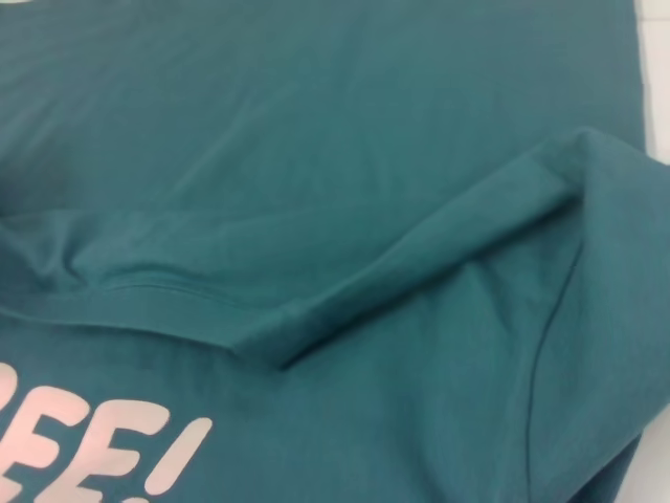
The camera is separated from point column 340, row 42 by 16.0 inches.
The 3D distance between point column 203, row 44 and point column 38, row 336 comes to 9.1 inches.
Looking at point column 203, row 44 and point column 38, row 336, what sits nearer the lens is point column 38, row 336.
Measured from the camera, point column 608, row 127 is 12.3 inches away.
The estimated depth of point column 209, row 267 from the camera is 12.2 inches.
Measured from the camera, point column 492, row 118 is 13.1 inches away.
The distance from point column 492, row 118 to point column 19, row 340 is 10.3 inches.
